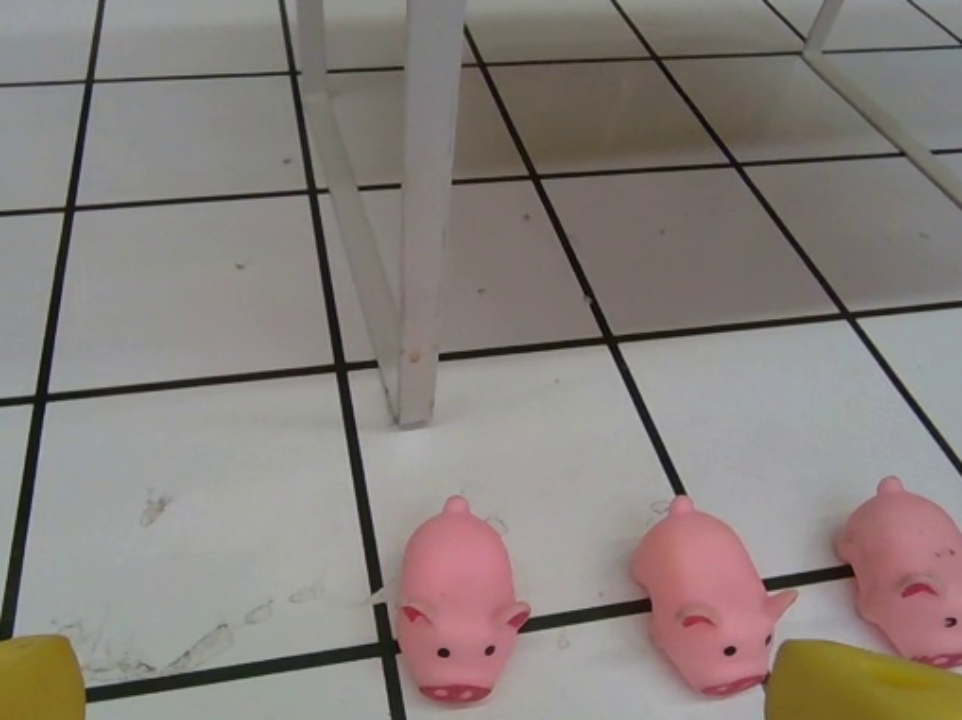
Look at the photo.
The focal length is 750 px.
Homework: in the wrist camera image, how far above or below the gripper axis is the shelf leg @ column 428, row 229 in cm?

To bring the jaws onto the shelf leg @ column 428, row 229 vertically in the wrist view, the gripper should travel 2.7cm up.

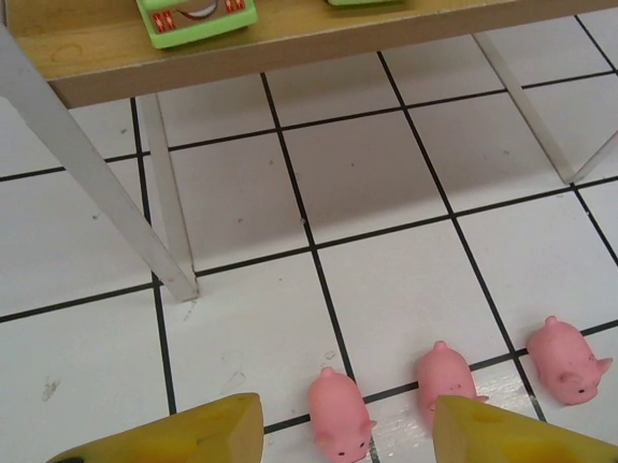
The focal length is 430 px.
Homework: in the wrist camera image, how far above or below the gripper axis is the white shelf leg @ column 97, row 183 in cm?

To bring the jaws onto the white shelf leg @ column 97, row 183 vertically in the wrist view, the gripper should travel 3.1cm up.

